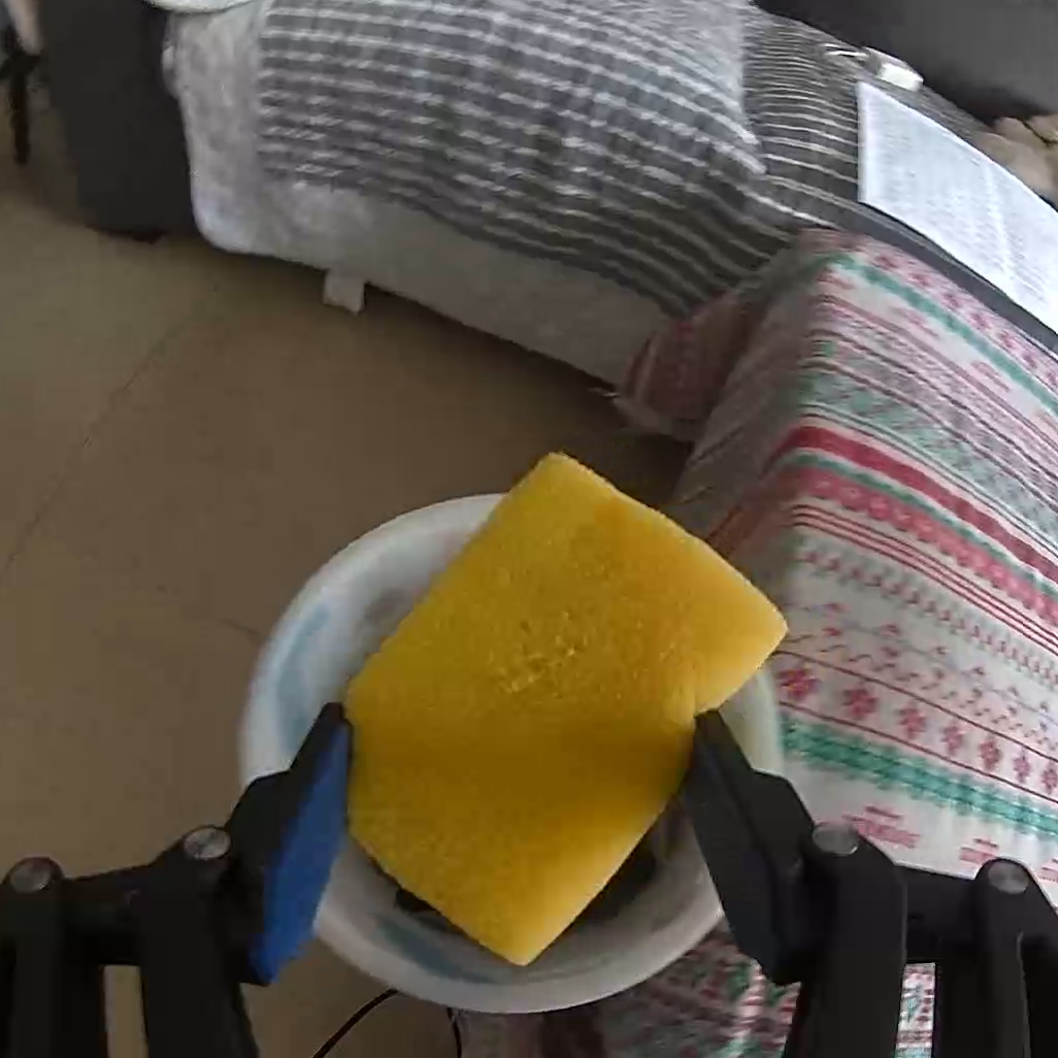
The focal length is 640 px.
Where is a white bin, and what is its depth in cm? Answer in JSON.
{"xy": [298, 654], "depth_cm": 22.1}
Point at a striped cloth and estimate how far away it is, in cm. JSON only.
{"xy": [957, 570], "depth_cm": 25.7}
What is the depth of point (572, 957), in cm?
18.0
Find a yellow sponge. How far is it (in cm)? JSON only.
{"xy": [544, 716], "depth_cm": 10.8}
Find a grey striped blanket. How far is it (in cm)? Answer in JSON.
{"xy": [502, 118], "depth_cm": 39.6}
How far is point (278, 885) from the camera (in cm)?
6.9
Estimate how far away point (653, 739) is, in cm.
10.6
